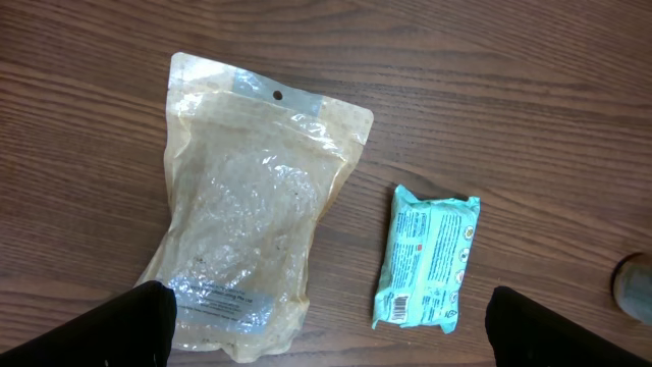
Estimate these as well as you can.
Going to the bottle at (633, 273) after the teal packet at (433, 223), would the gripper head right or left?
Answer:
right
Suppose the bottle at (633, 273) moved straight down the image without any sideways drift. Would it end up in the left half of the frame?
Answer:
no
